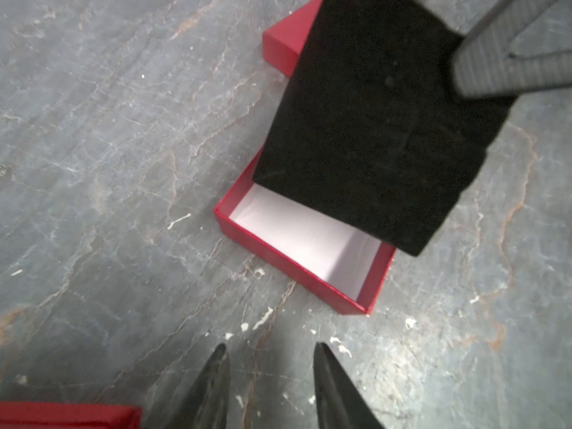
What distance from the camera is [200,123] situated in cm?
17.1

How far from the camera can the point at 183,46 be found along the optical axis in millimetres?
199

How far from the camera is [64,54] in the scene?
18.7 cm

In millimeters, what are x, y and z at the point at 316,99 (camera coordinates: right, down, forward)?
(11, -40, 92)

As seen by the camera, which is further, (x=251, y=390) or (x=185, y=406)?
(x=251, y=390)

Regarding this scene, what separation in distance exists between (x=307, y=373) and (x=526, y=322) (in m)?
0.121

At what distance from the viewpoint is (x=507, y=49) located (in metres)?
0.080

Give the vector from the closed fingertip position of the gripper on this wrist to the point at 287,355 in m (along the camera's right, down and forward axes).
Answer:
(0.006, 0.016, 0.027)

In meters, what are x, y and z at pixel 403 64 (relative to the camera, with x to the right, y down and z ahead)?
(0.040, -0.048, 0.086)

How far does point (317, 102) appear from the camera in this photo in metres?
0.092

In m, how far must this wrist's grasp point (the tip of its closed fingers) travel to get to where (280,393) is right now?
0.036

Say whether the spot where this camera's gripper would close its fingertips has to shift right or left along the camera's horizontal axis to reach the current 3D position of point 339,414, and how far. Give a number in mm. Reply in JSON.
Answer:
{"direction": "right", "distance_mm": 20}

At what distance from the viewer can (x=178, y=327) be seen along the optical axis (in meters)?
0.122

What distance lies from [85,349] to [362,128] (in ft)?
0.534

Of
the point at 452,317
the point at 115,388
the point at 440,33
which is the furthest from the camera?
the point at 452,317

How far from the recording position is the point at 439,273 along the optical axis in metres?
0.144

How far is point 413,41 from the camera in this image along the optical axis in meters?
0.085

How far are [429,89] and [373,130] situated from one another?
0.85 inches

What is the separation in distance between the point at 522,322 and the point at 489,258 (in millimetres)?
33

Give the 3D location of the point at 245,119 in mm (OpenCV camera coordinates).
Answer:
(-30, -65, 175)

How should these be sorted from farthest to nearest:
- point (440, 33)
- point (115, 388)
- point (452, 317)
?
1. point (452, 317)
2. point (115, 388)
3. point (440, 33)

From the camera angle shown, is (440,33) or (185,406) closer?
(185,406)

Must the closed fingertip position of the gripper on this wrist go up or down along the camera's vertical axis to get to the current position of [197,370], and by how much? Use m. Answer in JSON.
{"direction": "down", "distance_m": 0.021}

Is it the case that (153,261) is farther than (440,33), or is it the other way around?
(153,261)

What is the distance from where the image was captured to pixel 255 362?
11.9cm

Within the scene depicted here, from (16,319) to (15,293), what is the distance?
1.4 centimetres
